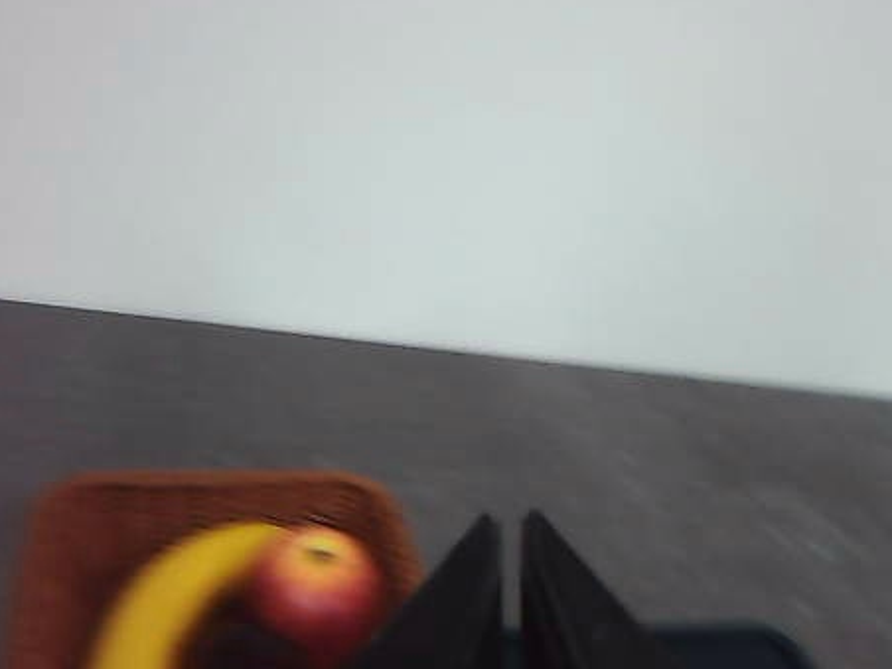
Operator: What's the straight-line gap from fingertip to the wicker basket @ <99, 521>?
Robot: 17.3 inches
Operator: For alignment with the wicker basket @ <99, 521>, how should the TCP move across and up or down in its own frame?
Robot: 8.9 inches left, then 8.0 inches down
